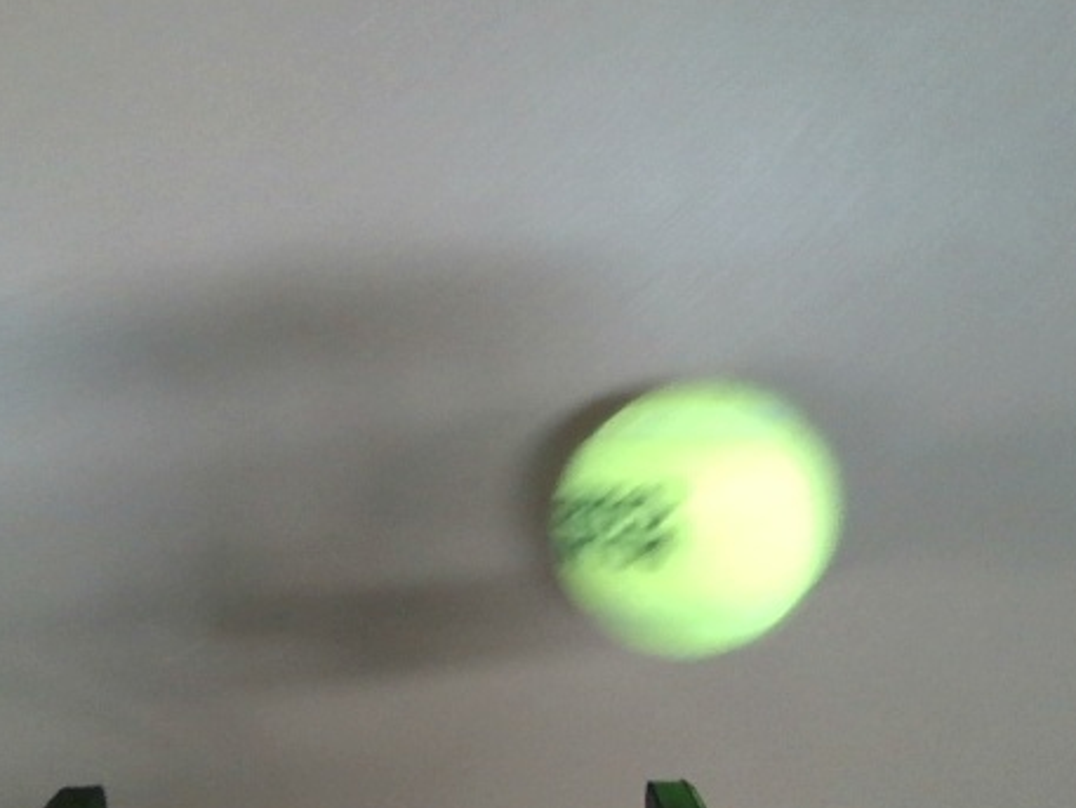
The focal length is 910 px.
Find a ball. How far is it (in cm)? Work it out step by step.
Position in the image: (698, 507)
Endpoints: (602, 424), (790, 612)
Apparent size = sqrt((790 - 602)**2 + (612 - 424)**2) = 266 px
Physical size ~ 6.7 cm
Distance = focal length * physical size / apparent size = 910 * 6.7 / 266 = 22.9 cm
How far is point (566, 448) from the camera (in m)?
0.277
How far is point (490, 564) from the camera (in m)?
0.287
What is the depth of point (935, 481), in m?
0.270
